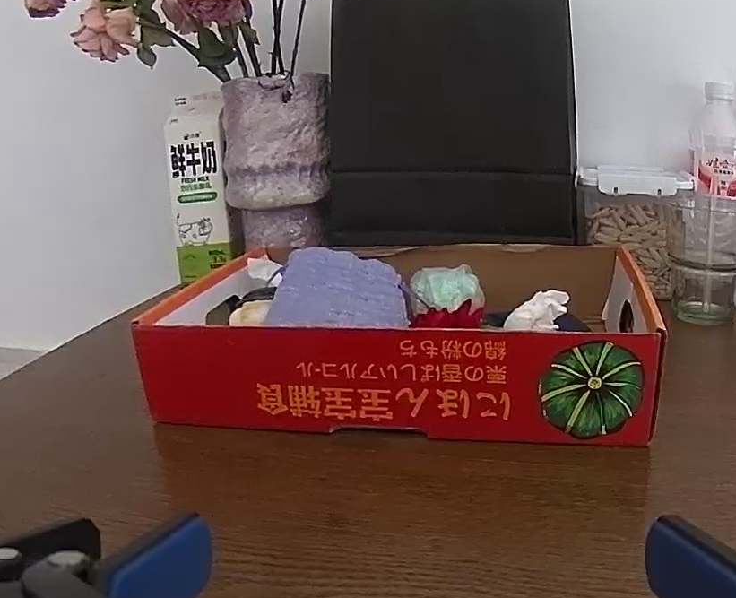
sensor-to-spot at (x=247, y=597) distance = 26.5 cm.
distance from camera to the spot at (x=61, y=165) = 98.4 cm.
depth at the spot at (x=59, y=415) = 46.4 cm.
